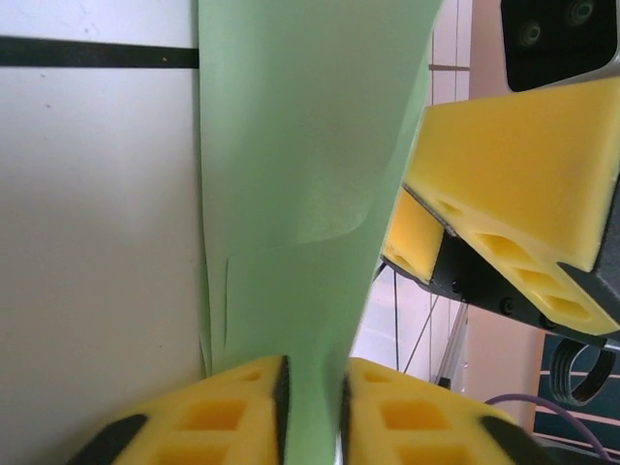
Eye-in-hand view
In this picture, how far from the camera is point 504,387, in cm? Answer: It's roughly 63.5 cm from the lens.
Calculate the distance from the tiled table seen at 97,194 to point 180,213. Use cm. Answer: I'd say 1.9 cm.
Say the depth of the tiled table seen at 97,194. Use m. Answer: It's roughly 0.065 m from the lens.
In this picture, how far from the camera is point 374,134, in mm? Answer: Its depth is about 77 mm.
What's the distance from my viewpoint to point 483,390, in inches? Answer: I'd say 25.8 in.
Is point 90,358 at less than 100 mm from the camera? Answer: Yes.
